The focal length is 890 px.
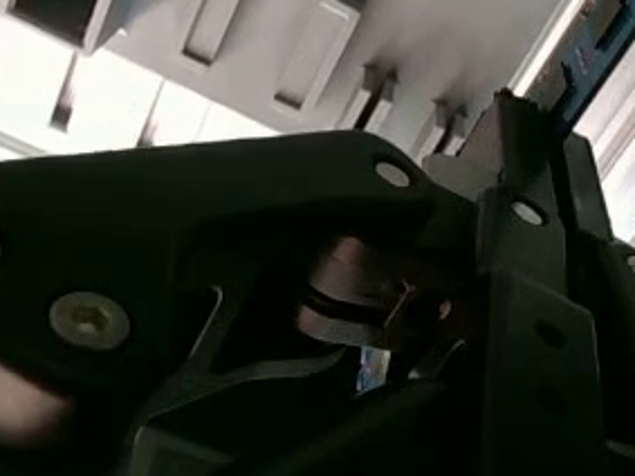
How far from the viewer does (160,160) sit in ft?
0.35

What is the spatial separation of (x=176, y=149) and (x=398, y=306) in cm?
3.5

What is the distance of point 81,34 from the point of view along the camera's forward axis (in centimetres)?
37.4

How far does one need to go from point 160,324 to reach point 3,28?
372 mm

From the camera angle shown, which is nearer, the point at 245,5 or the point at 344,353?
the point at 344,353

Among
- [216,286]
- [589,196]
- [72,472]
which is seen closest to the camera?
[72,472]

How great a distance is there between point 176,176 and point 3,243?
2.3 cm

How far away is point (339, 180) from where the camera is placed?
4.50 inches

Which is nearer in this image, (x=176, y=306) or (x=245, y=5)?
(x=176, y=306)

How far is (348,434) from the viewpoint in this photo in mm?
82

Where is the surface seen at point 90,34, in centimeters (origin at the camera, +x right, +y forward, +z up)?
(-8.7, 36.7, 8.0)

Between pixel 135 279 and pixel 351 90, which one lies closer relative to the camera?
pixel 135 279

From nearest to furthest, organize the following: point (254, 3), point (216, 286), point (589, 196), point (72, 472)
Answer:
point (72, 472), point (216, 286), point (589, 196), point (254, 3)

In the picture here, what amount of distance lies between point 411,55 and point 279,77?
0.06 m

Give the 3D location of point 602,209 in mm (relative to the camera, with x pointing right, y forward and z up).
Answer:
(47, 141, 5)

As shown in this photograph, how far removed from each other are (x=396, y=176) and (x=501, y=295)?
0.093 feet

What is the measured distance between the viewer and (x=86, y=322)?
0.08 meters

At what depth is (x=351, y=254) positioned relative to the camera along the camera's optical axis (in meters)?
0.12

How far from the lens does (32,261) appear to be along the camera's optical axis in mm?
86

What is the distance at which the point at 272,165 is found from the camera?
11.2cm

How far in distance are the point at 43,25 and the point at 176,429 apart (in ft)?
1.02

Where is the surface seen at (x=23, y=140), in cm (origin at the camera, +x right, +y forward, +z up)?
(-13.7, 45.0, 4.7)

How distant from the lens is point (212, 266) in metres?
0.10
